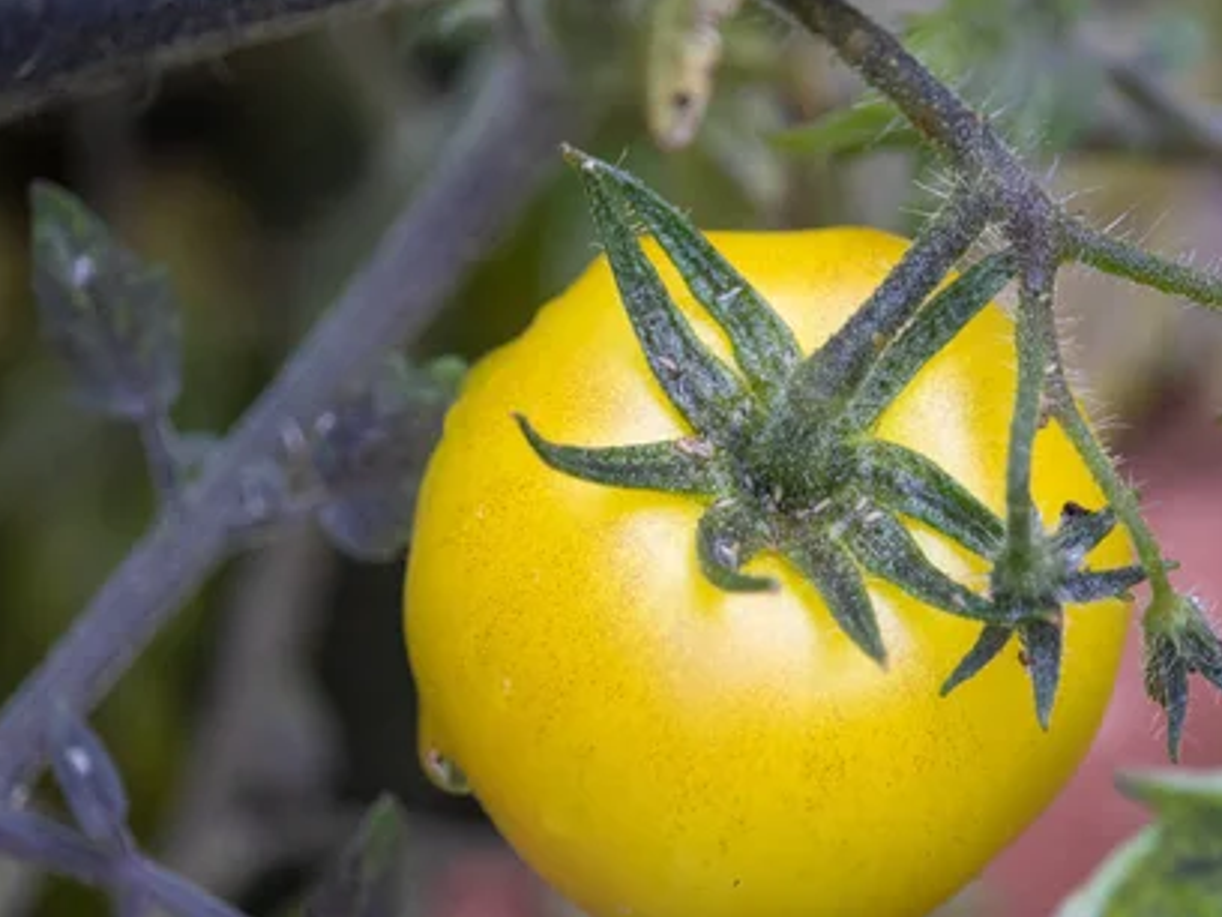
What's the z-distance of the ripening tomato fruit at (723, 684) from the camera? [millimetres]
248 millimetres
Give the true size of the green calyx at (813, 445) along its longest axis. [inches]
2.1 inches
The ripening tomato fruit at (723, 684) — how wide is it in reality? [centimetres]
5.5 centimetres
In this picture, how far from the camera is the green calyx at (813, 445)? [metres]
0.251 metres
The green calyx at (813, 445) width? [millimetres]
33 millimetres
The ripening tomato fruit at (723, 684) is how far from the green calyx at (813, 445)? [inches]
0.8 inches
